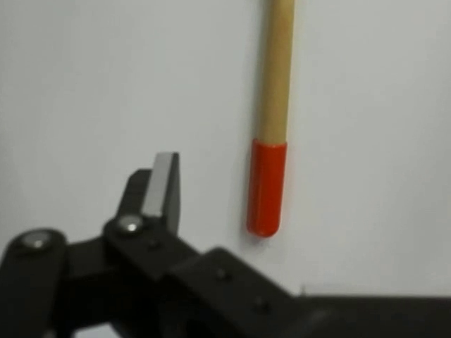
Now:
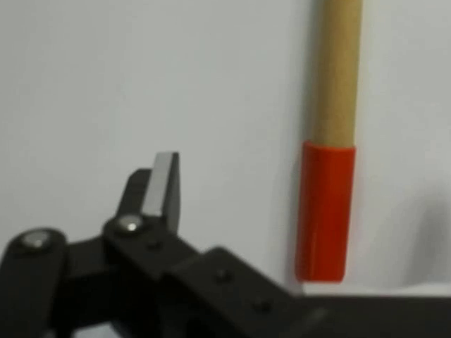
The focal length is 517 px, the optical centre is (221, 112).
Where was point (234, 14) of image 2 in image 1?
[205, 51]
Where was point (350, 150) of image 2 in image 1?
[283, 145]
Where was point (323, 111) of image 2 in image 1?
[265, 121]
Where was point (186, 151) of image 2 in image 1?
[171, 145]
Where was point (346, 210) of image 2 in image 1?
[280, 187]
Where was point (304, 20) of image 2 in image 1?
[254, 57]
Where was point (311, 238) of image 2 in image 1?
[257, 206]
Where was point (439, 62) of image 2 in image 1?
[344, 87]
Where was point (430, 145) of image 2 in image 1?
[338, 142]
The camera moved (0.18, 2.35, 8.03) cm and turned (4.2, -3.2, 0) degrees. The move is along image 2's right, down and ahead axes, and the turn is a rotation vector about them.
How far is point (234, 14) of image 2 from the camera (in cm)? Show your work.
Match in image 1: (205, 51)
Lens distortion: small
Corrected for the turn = (205, 51) rotated by (-4.2, 3.2, 0) degrees = (234, 89)
Shift in y = 89 − 14 = 75 px
Pixels from centre = 89 − 112 = -23 px
Depth = (focal length × move down − pixels from centre × move ahead) / shift = (517 × 2.35 − (-23) × 8.03) / 75 = (1214.95 − (-184.69)) / 75 = 1399.64 / 75 = 18.7 cm
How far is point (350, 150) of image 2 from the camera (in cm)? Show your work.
Match in image 1: (283, 145)
Lens distortion: small
Corrected for the turn = (283, 145) rotated by (-4.2, 3.2, 0) degrees = (313, 184)
Shift in x = 313 − 350 = -37 px
Pixels from centre = 313 − 221 = 92 px
Depth = (focal length × move right − pixels from centre × move ahead) / shift = (517 × 0.18 − 92 × 8.03) / (-37) = (93.06 − 738.76) / (-37) = -645.7 / (-37) = 17.5 cm
